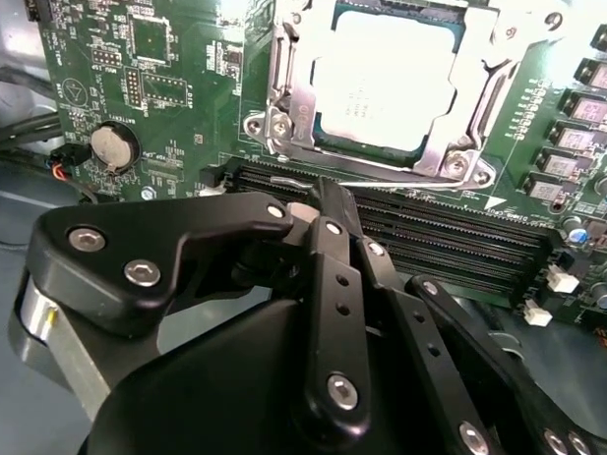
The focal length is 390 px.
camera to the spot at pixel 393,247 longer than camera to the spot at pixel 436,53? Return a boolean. true
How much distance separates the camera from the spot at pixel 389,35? 12.7 centimetres
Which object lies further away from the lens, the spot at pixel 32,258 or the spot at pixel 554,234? the spot at pixel 554,234
